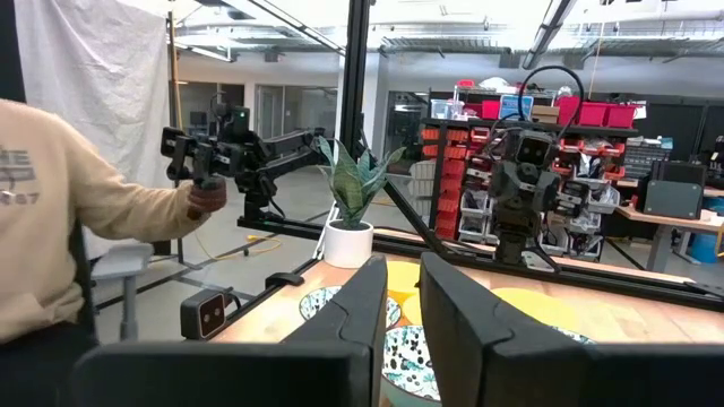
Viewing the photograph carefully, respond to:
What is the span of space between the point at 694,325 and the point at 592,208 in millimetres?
1814

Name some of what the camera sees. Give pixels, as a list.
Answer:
- person (46, 226)

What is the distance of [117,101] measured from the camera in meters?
2.201

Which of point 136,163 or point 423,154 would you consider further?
point 423,154

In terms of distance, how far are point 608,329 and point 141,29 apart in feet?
9.175

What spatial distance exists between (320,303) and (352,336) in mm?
420

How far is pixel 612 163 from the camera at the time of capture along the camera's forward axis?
2.188 metres

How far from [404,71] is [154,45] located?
363.2cm

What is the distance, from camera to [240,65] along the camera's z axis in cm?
521.9

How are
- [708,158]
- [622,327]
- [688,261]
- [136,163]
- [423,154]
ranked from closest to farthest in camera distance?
1. [622,327]
2. [136,163]
3. [423,154]
4. [688,261]
5. [708,158]

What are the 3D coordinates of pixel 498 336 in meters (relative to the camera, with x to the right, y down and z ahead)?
(0.022, 0.021, 0.060)

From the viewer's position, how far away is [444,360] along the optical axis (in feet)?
0.266

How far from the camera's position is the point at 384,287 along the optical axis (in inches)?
3.23

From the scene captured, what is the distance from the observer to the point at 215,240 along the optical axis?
10.859 feet

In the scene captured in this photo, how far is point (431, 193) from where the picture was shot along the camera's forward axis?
3033 mm

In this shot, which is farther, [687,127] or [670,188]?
[687,127]

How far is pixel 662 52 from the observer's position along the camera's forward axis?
4492mm

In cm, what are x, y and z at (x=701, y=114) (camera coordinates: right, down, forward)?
(402.1, -108.6, 432.3)
